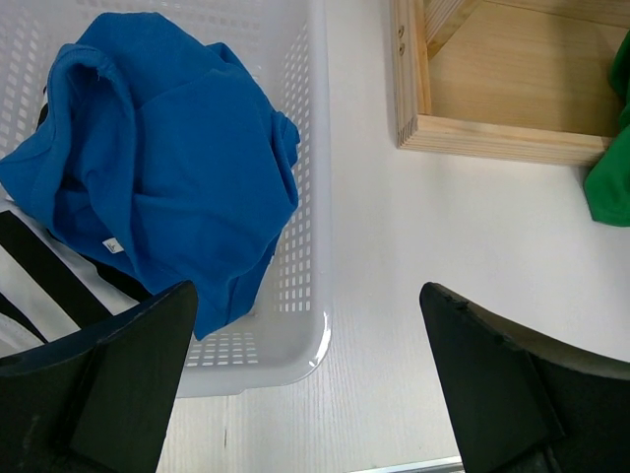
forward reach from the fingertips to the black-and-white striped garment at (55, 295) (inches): 2
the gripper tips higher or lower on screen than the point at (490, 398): higher
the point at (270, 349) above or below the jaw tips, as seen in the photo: below
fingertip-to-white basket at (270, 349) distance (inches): 6
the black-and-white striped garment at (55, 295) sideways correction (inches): 7 to the left
